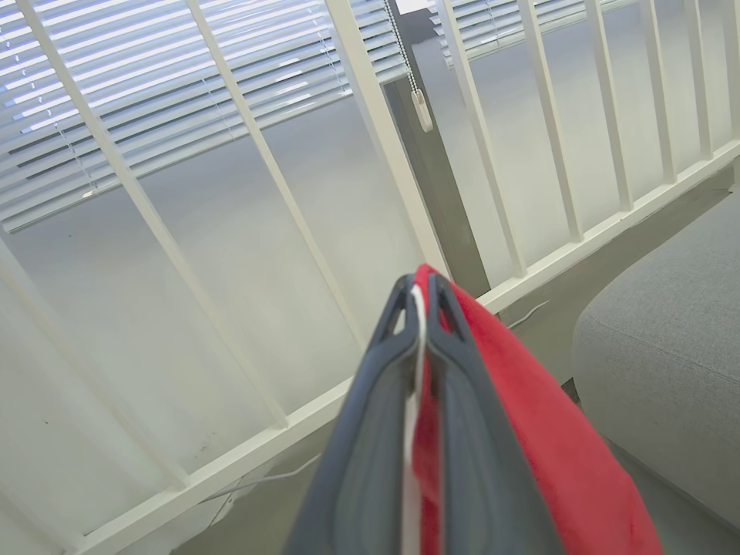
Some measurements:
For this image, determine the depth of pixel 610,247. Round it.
Around 114 cm
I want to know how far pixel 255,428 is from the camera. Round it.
Around 98 cm
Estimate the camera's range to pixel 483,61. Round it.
Around 91 cm
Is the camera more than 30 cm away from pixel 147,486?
Yes
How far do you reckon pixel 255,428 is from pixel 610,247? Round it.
Around 118 cm
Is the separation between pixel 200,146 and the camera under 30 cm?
No
